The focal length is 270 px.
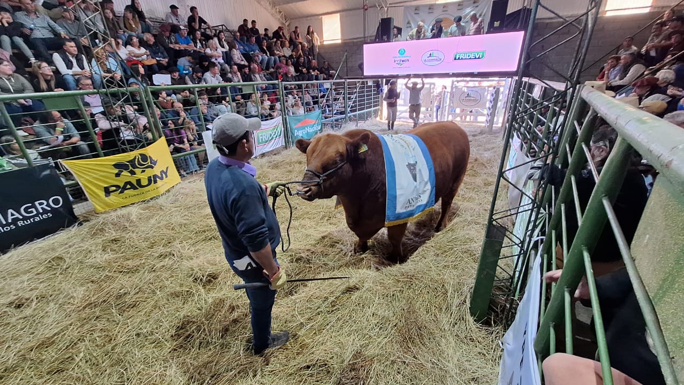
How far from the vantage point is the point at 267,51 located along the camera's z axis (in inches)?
460

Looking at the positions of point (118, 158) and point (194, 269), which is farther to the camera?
point (118, 158)

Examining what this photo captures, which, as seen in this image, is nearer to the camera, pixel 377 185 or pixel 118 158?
pixel 377 185

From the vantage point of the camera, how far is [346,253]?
3004 millimetres

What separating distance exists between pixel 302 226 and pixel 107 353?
2126 millimetres

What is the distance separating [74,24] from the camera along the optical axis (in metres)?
5.65

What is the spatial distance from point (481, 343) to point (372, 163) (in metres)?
1.61

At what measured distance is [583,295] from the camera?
1029 millimetres

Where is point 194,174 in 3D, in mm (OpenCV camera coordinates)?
(-2959, -358, 5469)

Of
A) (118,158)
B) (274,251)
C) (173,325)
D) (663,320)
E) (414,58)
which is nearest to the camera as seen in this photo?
(663,320)

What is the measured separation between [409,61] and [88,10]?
316 inches

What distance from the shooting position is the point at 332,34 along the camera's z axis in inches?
603

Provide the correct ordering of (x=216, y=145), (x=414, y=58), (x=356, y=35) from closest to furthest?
1. (x=216, y=145)
2. (x=414, y=58)
3. (x=356, y=35)

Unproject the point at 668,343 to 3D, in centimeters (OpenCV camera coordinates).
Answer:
(47, 22, 39)

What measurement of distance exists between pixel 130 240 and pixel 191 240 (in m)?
0.73

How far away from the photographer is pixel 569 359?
2.46ft

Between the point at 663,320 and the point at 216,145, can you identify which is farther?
the point at 216,145

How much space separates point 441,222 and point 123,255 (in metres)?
3.77

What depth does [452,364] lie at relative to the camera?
1732mm

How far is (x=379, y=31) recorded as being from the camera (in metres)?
12.8

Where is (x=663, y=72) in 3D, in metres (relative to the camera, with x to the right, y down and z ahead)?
(4.56, -1.69, 3.88)

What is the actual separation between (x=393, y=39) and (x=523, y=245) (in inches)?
530

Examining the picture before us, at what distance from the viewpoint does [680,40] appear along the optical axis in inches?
209
